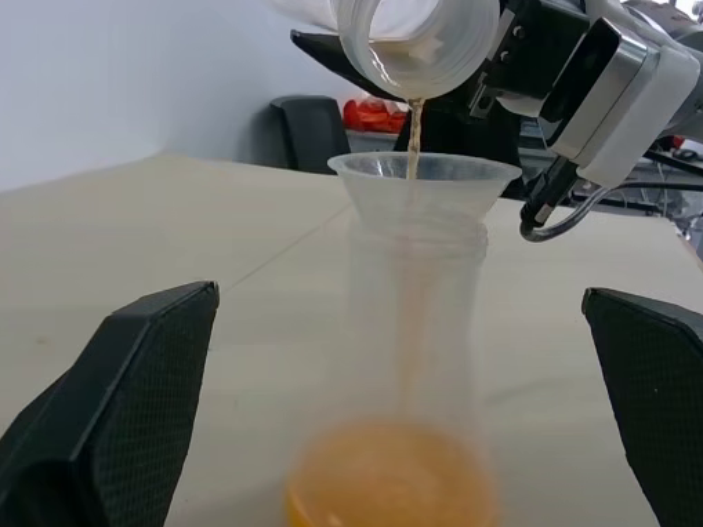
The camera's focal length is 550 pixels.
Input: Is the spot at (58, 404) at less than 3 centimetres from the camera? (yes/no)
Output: no
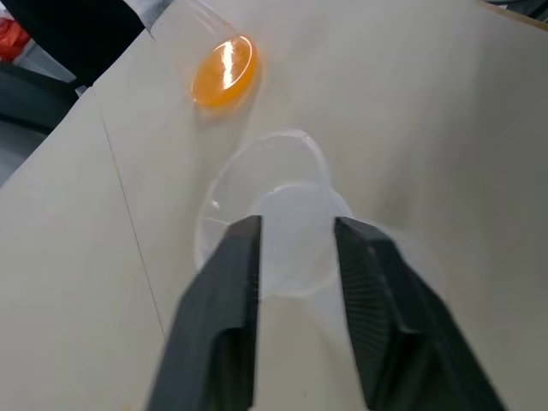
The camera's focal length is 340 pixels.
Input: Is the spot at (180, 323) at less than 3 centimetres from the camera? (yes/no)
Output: no
